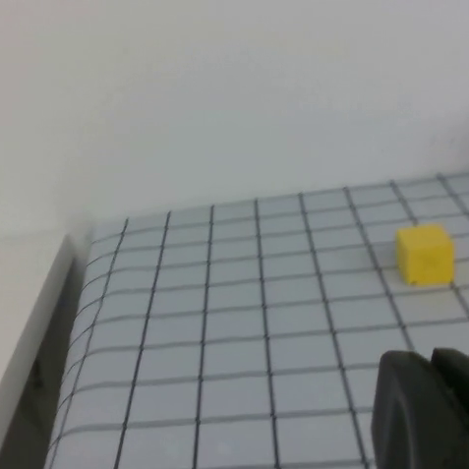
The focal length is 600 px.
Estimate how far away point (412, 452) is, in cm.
8.4
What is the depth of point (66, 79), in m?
0.616
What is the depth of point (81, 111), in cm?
63.3
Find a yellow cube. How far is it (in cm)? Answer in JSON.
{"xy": [425, 248], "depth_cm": 45.9}
